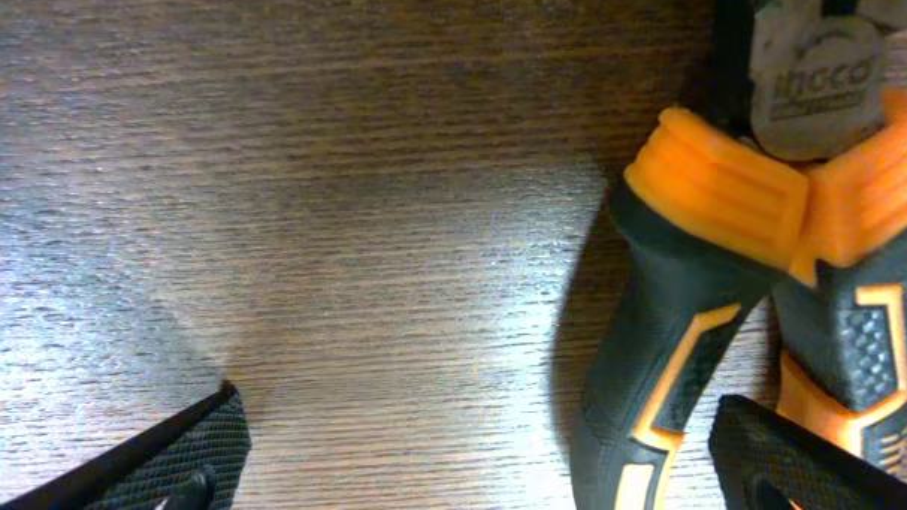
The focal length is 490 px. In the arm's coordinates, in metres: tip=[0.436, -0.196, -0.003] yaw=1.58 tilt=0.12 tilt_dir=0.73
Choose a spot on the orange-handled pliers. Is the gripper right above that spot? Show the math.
Orange-handled pliers: pixel (785, 201)
Spot straight below the gripper: (470, 393)
Error right in the image ≈ 0.037 m
Error up in the image ≈ 0.052 m
Image right, in the arm's axes = (cos(yaw), sin(yaw)) = (cos(1.58), sin(1.58)) = (-0.009, 1.000)
Image up, in the arm's axes = (-sin(yaw), cos(yaw)) = (-1.000, -0.009)
Move = error right × image right + error up × image up = 0.037 × (-0.009, 1.000) + 0.052 × (-1.000, -0.009) = (-0.052, 0.037) m
New position = tip + move = (0.436, -0.196) + (-0.052, 0.037) = (0.384, -0.159) m
Distance to move = √((-0.052)² + 0.037²) = 0.064 m
Lined up (within 0.02 m)? 0.064 ≥ 0.02, so no
